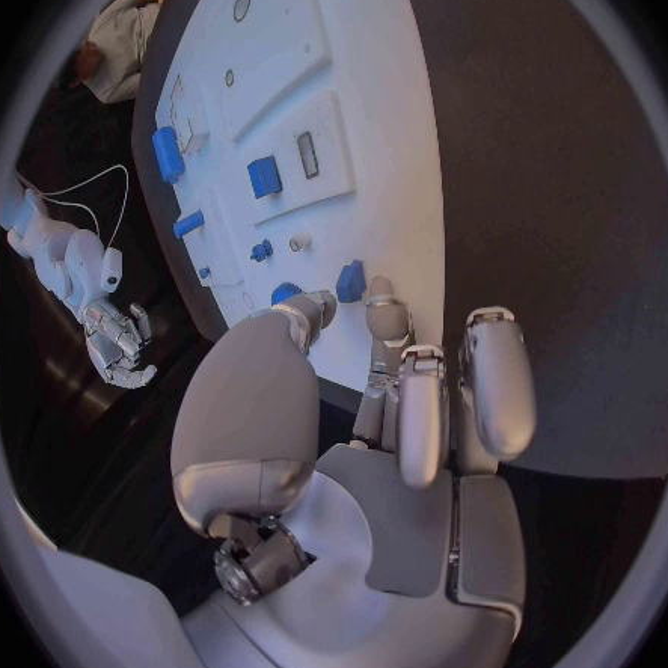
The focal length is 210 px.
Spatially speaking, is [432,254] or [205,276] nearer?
[432,254]

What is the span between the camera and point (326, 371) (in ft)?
0.829

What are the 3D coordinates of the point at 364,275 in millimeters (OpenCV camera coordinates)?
(22, -35, 148)

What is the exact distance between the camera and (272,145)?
0.401 ft

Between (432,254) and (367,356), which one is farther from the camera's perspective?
(367,356)

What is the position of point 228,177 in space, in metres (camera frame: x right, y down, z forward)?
(-0.111, -0.129, 0.171)

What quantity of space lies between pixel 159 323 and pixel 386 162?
1072 mm

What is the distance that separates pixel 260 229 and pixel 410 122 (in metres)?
0.160

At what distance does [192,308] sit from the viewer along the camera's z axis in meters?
0.565

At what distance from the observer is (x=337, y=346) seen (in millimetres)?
214

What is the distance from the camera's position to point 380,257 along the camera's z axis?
0.133 meters

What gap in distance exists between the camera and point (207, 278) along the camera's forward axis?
307mm

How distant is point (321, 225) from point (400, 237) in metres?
0.061

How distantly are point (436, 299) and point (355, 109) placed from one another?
4.25 inches

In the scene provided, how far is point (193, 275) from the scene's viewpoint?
39.9 cm

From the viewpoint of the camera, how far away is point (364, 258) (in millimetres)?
141

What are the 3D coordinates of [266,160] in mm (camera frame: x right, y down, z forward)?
(-50, -100, 123)

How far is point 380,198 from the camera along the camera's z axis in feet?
0.366

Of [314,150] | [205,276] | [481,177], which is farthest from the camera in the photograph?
[205,276]

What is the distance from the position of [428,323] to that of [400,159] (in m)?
0.089

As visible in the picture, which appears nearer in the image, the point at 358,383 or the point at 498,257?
the point at 498,257

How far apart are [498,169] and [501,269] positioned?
45 millimetres

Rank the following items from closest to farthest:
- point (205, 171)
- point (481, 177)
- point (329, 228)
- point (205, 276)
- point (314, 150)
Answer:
1. point (481, 177)
2. point (314, 150)
3. point (329, 228)
4. point (205, 171)
5. point (205, 276)
